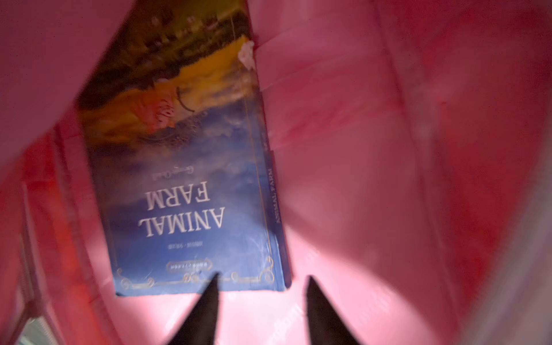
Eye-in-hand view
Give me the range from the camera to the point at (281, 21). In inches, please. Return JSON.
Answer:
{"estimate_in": 4.5}
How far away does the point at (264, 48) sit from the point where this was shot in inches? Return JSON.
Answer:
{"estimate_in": 4.7}
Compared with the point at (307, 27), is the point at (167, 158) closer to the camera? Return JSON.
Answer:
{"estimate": false}
